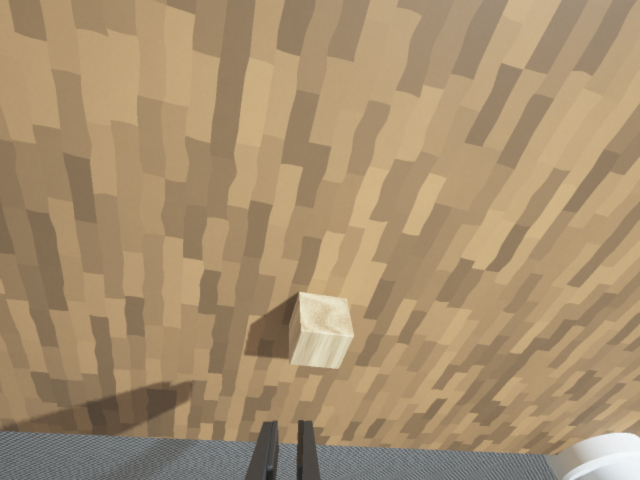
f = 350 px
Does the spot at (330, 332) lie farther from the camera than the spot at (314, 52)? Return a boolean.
true
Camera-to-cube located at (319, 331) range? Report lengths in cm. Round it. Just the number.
18
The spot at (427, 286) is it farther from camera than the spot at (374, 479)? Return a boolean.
false
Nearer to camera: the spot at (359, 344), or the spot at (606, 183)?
spot at (606, 183)
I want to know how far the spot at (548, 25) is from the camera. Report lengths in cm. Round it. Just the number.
13
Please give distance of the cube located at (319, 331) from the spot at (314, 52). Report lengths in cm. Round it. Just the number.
13
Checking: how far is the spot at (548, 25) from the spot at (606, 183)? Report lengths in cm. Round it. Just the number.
9
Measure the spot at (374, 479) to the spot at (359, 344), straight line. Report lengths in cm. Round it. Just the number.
241
